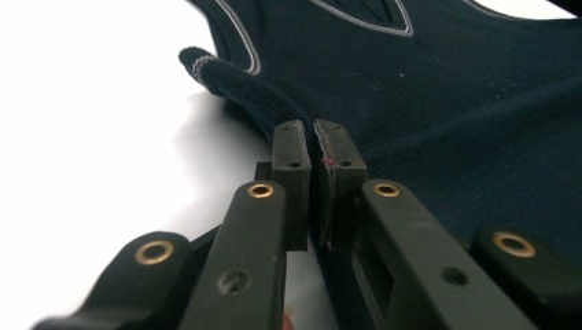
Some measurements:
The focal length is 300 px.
Looking through the camera, the spot at pixel <341, 160> is about 9 centimeters away.
The depth at the spot at pixel <242, 147> is 19 centimeters.
Measured point to point, the spot at pixel <341, 160> and the spot at pixel <519, 96> are 27 centimeters apart.
Of the spot at pixel <402, 121> and the spot at pixel <518, 279>, the one farther from the camera is the spot at pixel <402, 121>.
